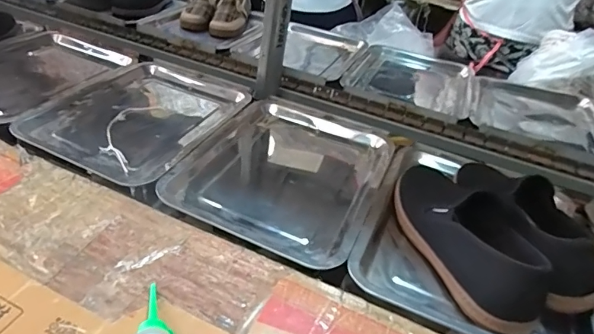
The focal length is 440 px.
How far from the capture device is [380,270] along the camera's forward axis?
1.784 feet

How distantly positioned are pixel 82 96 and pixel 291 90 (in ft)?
1.46

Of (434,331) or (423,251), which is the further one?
(423,251)

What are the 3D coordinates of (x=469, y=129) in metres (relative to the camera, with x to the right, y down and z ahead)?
(0.338, -0.074, 0.920)

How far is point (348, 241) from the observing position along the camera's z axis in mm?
559

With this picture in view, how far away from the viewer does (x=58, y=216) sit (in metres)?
0.52

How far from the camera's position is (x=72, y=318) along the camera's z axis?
41.3 cm

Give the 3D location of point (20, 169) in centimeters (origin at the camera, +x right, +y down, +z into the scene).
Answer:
(-38.9, 0.4, 57.9)

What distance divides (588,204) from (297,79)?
1.890 ft

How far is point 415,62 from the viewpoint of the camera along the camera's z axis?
4.184 ft

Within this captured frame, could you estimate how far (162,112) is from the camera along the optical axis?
31.12 inches

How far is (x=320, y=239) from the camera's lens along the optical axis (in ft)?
1.89

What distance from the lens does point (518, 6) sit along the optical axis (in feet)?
5.09

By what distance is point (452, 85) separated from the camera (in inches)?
48.04

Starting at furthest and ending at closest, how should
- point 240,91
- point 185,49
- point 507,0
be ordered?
point 507,0 → point 185,49 → point 240,91

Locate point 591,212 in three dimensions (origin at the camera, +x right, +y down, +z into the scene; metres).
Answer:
(0.442, 0.069, 0.726)

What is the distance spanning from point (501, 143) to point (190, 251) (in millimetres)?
669

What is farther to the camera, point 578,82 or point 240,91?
point 578,82

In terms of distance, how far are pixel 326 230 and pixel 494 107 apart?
0.71 meters

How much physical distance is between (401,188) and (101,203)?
422 millimetres

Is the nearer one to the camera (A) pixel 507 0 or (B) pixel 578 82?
(B) pixel 578 82

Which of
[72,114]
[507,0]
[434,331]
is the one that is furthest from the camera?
[507,0]

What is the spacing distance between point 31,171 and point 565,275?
659 mm
